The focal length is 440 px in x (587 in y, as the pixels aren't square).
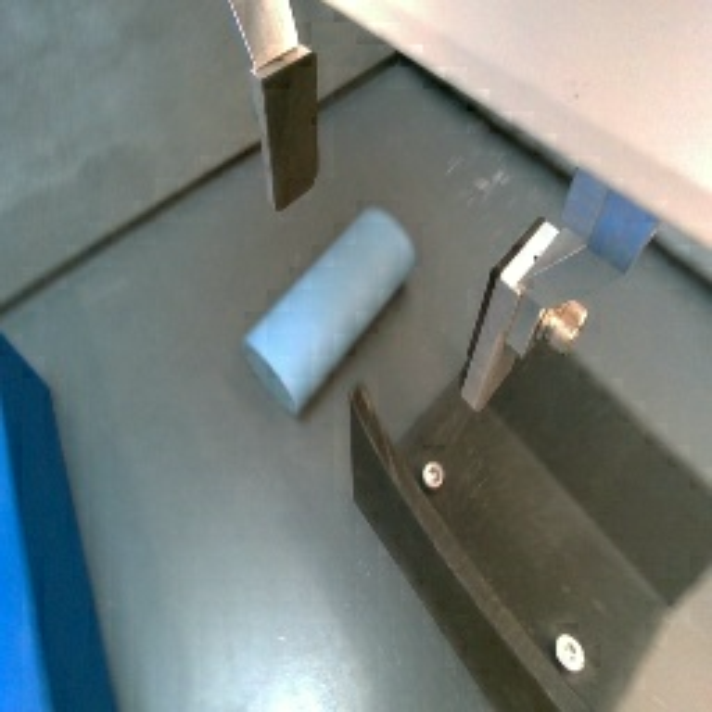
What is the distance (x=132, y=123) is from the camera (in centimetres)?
28.9

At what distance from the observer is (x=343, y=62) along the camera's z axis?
13.84 inches

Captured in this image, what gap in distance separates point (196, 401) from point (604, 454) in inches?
8.11

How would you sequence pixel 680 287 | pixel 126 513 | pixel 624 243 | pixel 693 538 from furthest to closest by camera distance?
pixel 680 287 > pixel 126 513 > pixel 693 538 > pixel 624 243

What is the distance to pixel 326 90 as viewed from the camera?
34.9 cm

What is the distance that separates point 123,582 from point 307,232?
0.615 ft

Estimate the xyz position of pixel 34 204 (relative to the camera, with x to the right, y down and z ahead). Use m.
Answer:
(-0.196, -0.073, 0.270)

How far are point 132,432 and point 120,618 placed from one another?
0.072 metres

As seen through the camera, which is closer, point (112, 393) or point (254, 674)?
point (254, 674)

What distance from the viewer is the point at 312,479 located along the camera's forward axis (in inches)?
8.67

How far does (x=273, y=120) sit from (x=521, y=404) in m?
0.156

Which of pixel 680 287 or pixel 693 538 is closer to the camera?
pixel 693 538

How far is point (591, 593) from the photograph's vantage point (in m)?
0.186

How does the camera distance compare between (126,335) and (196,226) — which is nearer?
(126,335)

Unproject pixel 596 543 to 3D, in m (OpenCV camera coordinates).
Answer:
(0.113, 0.063, 0.195)

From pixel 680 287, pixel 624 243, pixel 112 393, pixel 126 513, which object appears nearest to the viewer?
pixel 624 243

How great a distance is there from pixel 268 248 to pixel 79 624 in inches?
7.34

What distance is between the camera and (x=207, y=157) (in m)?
0.313

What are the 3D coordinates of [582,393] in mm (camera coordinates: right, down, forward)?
(109, 12, 200)

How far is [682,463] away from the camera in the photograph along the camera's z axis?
0.178 meters

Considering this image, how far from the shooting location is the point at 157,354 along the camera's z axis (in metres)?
0.256

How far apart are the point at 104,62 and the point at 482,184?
0.261 meters

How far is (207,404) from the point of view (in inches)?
9.46
